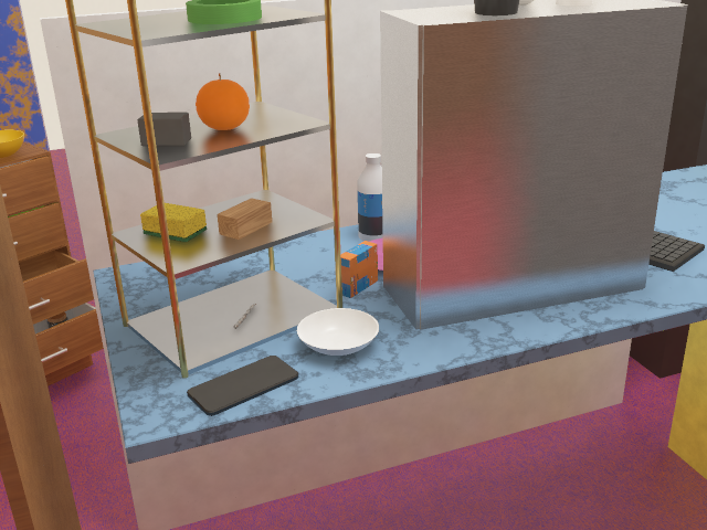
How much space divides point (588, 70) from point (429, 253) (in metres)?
0.362

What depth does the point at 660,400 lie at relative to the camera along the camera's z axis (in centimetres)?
261.0

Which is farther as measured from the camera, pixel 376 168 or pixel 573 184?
pixel 376 168

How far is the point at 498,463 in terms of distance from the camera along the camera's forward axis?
2346mm

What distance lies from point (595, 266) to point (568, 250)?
0.069m

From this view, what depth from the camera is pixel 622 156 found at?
124.4cm

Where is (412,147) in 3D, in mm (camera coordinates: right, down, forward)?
(88, -174, 1155)

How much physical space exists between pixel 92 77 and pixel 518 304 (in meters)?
0.980

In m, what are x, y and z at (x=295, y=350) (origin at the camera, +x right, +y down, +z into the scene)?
(-0.091, 0.134, 1.220)

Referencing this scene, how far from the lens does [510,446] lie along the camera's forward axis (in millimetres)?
2414

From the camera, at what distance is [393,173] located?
125.7cm

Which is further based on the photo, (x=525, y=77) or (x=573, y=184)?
(x=573, y=184)

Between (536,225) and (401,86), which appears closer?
(401,86)

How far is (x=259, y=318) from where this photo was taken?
1.299m

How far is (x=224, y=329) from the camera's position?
4.163 ft

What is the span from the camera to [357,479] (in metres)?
2.297

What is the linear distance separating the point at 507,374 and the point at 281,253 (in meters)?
1.076
